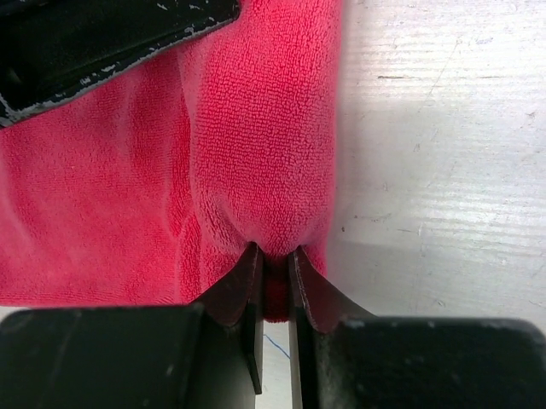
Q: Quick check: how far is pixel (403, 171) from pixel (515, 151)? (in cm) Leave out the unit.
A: 4.0
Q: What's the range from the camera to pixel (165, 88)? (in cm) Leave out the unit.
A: 15.4
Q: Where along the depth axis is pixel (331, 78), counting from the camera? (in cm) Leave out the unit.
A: 12.7
